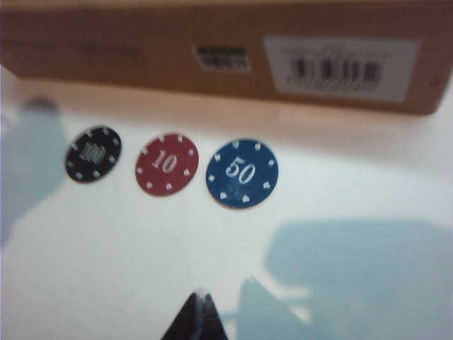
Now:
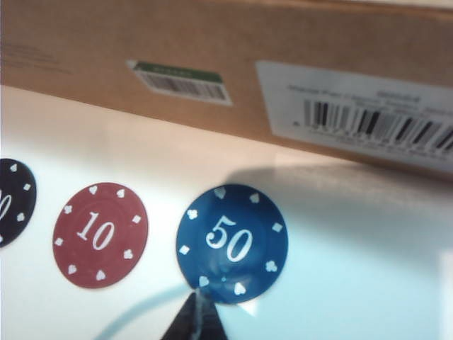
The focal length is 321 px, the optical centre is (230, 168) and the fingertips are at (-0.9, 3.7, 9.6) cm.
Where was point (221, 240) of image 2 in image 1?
[235, 171]
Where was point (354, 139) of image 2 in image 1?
[322, 85]
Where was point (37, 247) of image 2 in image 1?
[124, 175]
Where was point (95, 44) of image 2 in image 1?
[176, 38]
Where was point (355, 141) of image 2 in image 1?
[323, 87]
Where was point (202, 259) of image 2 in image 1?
[223, 183]
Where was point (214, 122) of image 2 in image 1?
[239, 90]
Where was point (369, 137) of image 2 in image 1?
[330, 82]
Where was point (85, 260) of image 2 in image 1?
[157, 179]
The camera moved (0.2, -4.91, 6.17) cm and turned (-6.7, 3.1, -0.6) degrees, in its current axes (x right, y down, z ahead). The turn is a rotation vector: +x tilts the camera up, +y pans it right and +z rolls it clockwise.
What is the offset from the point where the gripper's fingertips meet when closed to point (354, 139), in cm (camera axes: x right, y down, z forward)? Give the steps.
Same point in image 1: (322, 85)
Lens distortion: small
With the camera's turn undone = (322, 85) rotated by (6.7, -3.1, 0.6) degrees = (308, 46)
Disparity in y = 46 - 139 = -93 px
Pixels from centre = 46 - 168 = -122 px
Depth = (focal length × move down - pixels from centre × move ahead) / disparity = (321 × (-4.91) - (-122) × 6.17) / (-93) = (-1576.11 - (-752.74)) / (-93) = -823.37 / (-93) = 8.9 cm
Right of the camera = (x - centre x) × depth / focal length = (354 - 230) × 8.9 / 321 = 3.4 cm
Down from the camera = (y - centre y) × depth / focal length = (139 - 168) × 8.9 / 321 = -0.8 cm
From the fingertips = (right, down, depth) - fingertips = (3.4, -0.8, 8.9) - (-0.9, 3.7, 9.6) = (4.3, -4.5, -0.7) cm
Would the fingertips close on that exact spot? no
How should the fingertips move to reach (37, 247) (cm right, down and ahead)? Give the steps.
Same point in image 1: (124, 175)
Lens distortion: small
With the camera's turn undone = (124, 175) rotated by (6.7, -3.1, 0.6) degrees = (104, 136)
Disparity in y = 136 - 247 = -111 px
Pixels from centre = 136 - 168 = -32 px
Depth = (focal length × move down - pixels from centre × move ahead) / disparity = (321 × (-4.91) - (-32) × 6.17) / (-111) = (-1576.11 - (-197.44)) / (-111) = -1378.67 / (-111) = 12.4 cm
Right of the camera = (x - centre x) × depth / focal length = (37 - 230) × 12.4 / 321 = -7.5 cm
Down from the camera = (y - centre y) × depth / focal length = (247 - 168) × 12.4 / 321 = 3.1 cm
From the fingertips = (right, down, depth) - fingertips = (-7.5, 3.1, 12.4) - (-0.9, 3.7, 9.6) = (-6.6, -0.6, 2.8) cm
Would the fingertips close on that exact spot? no
